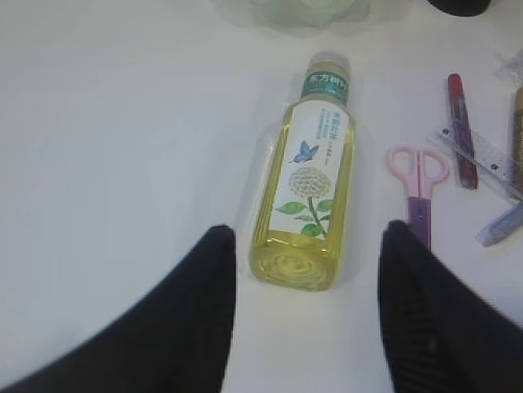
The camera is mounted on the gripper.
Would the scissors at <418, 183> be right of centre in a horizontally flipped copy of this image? No
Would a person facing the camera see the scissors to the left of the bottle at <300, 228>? Yes
